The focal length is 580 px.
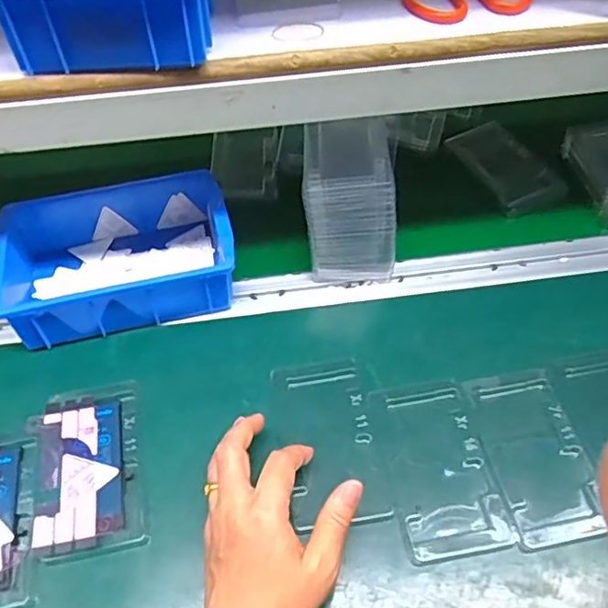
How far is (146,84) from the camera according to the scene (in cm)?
37.7

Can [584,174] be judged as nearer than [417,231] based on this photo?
No

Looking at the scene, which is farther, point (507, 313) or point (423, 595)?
point (507, 313)

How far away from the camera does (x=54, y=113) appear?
1.254ft

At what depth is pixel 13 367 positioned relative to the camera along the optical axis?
51.2 centimetres

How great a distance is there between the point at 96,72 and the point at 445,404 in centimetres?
35.4

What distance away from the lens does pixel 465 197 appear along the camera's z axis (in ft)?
2.26

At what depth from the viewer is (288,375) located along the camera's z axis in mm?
489

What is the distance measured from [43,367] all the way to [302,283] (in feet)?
0.81

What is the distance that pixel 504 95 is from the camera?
0.43 metres

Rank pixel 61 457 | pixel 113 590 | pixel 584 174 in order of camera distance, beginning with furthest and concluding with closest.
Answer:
pixel 584 174 → pixel 61 457 → pixel 113 590

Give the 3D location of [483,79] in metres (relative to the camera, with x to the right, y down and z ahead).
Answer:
(0.129, -0.162, 0.416)

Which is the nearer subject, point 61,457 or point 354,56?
point 354,56

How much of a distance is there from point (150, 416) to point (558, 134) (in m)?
0.54

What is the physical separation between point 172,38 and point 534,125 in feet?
1.49

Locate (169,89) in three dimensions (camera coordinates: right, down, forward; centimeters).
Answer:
(-9.1, -14.5, 38.3)

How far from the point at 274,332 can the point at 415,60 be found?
0.25 m

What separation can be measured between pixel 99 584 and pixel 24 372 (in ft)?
0.66

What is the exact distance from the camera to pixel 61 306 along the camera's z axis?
470 millimetres

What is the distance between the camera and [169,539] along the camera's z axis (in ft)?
1.38

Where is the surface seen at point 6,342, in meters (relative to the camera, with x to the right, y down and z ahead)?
(-0.266, 0.034, 0.515)

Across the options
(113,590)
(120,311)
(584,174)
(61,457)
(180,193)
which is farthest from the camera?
(584,174)

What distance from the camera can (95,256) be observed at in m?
0.56
